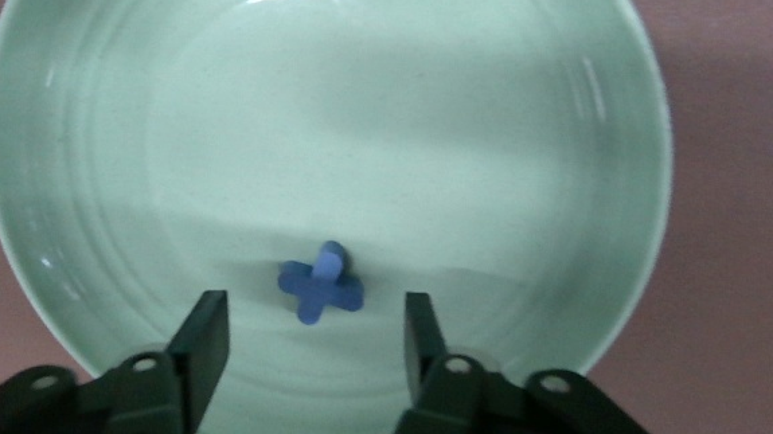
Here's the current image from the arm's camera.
1. I need the approach-axis distance from the fingertips to the green plate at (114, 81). (in millimeters) Number only.
11
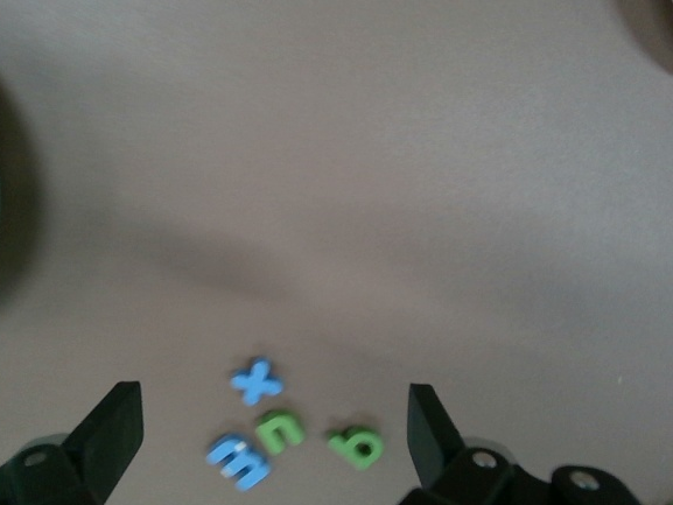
2. I need the approach-axis distance from the fingertips to the green n-shaped letter at (280, 429). (in millimeters) Number only.
119
